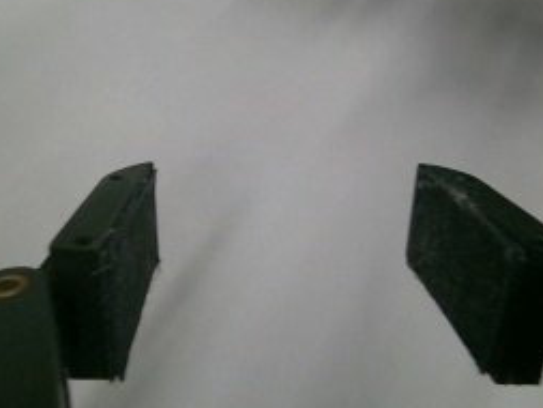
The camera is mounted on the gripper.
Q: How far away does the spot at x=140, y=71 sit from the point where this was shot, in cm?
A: Approximately 18 cm.
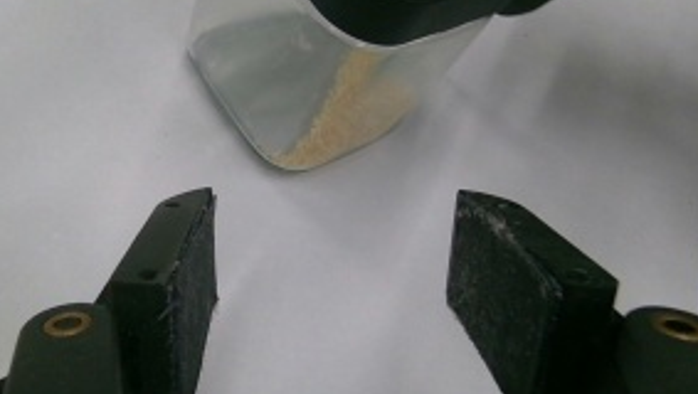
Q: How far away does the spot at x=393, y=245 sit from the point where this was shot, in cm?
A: Approximately 20 cm.
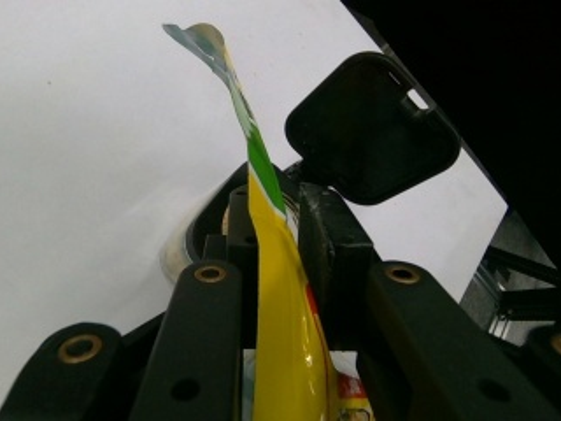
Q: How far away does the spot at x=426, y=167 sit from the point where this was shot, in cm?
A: Approximately 20 cm.
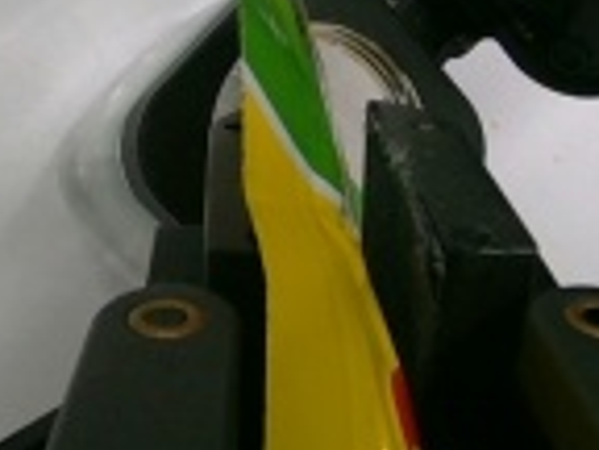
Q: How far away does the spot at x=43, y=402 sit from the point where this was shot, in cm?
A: Approximately 26 cm.
